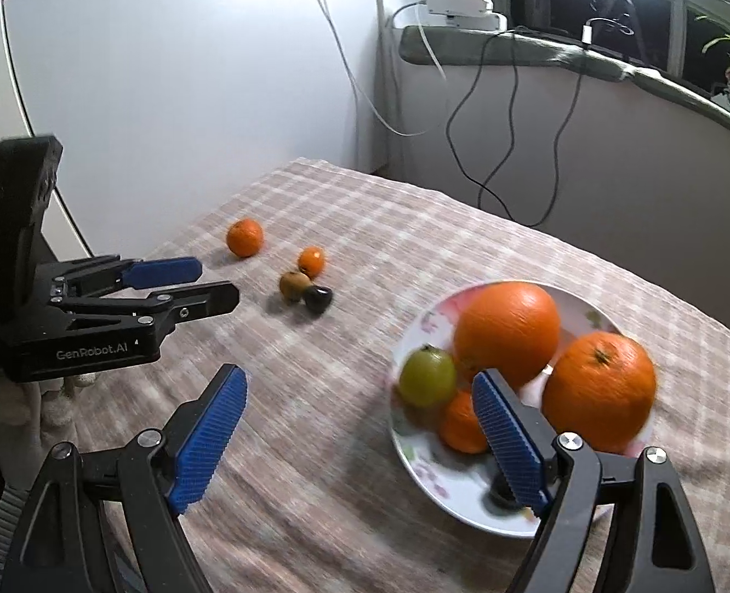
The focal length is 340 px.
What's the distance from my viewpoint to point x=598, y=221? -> roughly 50.7 cm
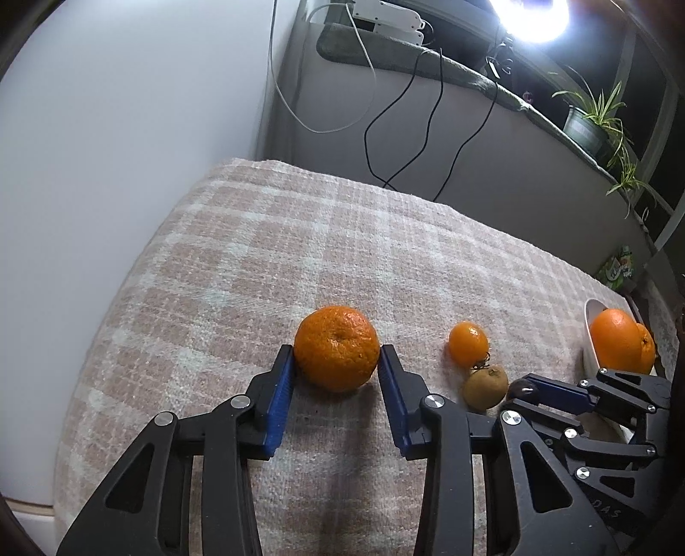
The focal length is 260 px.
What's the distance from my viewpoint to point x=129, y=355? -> roughly 10.0 cm
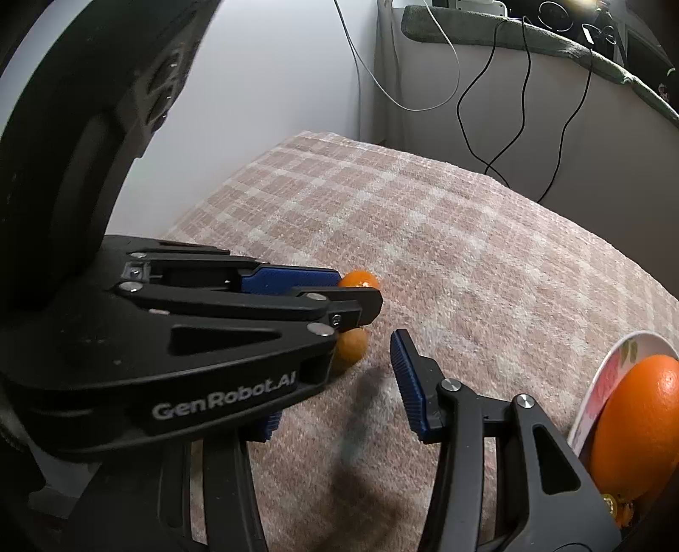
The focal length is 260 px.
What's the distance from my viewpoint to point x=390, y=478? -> roughly 8.9 cm
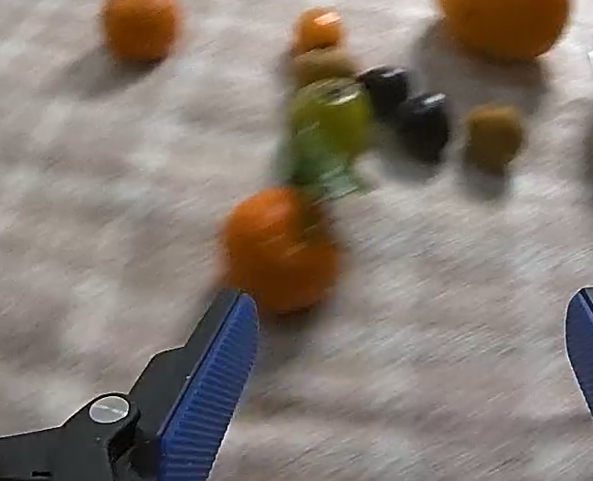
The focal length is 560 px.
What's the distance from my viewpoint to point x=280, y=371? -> roughly 16.7 cm
